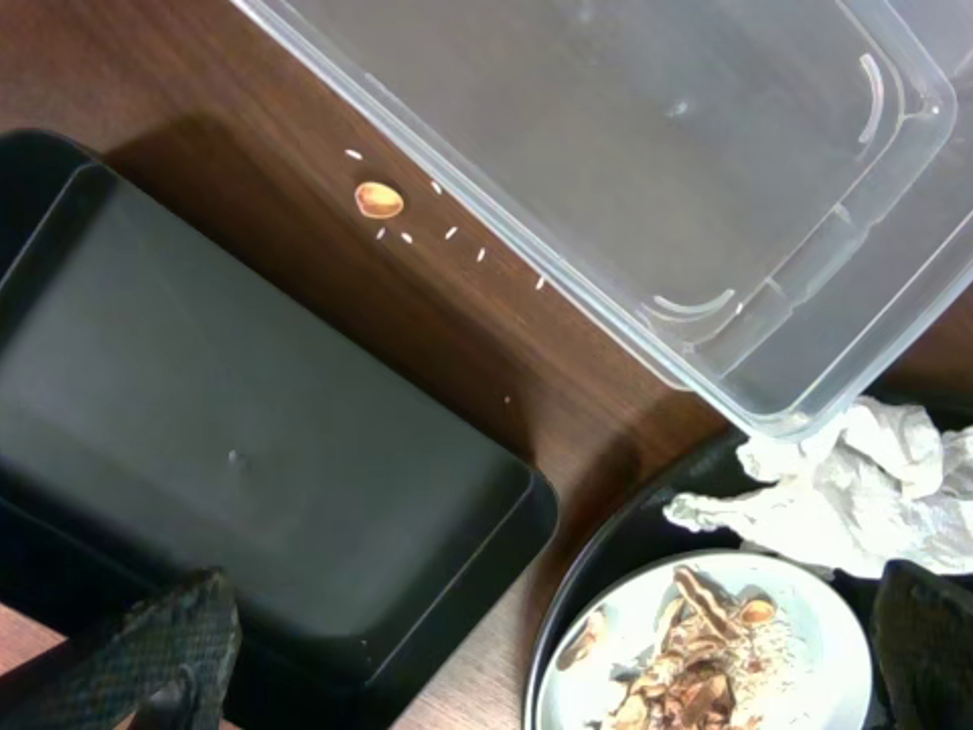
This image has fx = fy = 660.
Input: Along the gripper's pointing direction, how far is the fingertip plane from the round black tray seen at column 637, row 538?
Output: About 201 mm
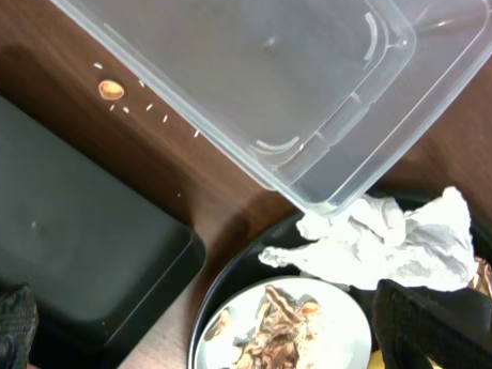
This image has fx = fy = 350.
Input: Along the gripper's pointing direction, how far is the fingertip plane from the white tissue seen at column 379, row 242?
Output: About 188 mm
